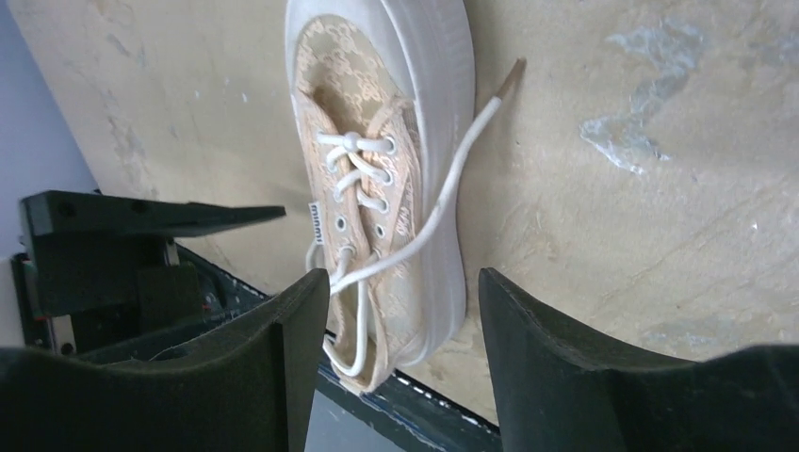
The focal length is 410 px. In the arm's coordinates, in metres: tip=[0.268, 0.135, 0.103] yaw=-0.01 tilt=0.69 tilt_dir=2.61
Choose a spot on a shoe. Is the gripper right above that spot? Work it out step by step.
Shoe: pixel (378, 52)
Where the gripper would land: (511, 181)
Gap right in the image ≈ -0.044 m
Gap up in the image ≈ 0.066 m
Image right, in the arm's axes = (cos(yaw), sin(yaw)) = (cos(-0.01), sin(-0.01)) = (1.000, -0.010)
Image up, in the arm's axes = (-sin(yaw), cos(yaw)) = (0.010, 1.000)
Move = gap right × image right + gap up × image up = -0.044 × (1.000, -0.010) + 0.066 × (0.010, 1.000) = (-0.043, 0.066) m
Goal = tip + move = (0.268, 0.135) + (-0.043, 0.066) = (0.225, 0.201) m
Distance to move = √((-0.043)² + 0.066²) = 0.079 m
Lined up (within 0.02 m)? 0.079 ≥ 0.02, so no
